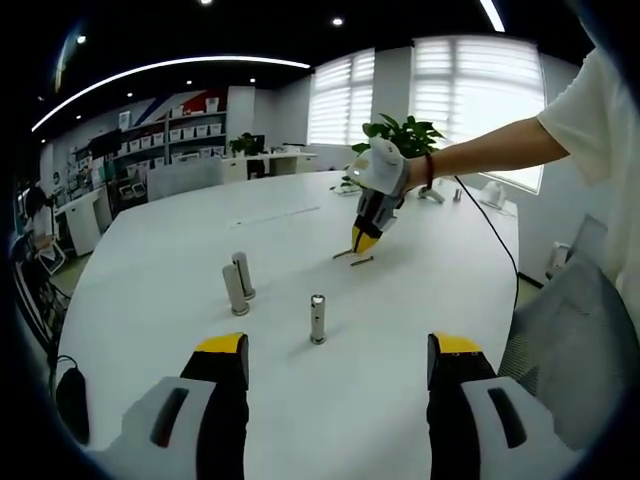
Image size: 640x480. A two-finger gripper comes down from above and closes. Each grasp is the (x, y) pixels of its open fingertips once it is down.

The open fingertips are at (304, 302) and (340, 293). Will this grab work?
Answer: No

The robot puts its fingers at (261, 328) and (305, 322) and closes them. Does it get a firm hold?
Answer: No

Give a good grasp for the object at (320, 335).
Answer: [[296, 326], [336, 314]]

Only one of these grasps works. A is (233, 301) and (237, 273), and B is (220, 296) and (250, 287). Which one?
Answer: B

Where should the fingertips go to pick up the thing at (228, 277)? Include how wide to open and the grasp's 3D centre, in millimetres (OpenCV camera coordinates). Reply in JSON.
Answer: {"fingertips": [[220, 292], [248, 286]], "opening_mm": 36, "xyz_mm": [-121, 56, 235]}

